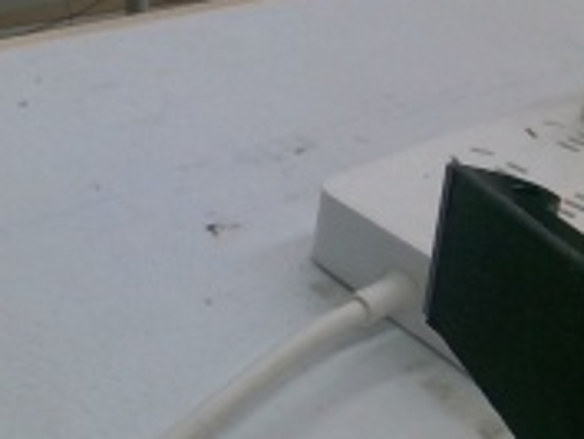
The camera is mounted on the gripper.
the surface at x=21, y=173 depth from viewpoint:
11.8 in
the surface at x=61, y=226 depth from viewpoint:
10.6 in
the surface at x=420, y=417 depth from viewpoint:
8.1 in
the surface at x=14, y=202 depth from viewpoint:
11.0 in
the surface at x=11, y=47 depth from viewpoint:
17.0 in
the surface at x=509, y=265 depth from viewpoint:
3.9 in
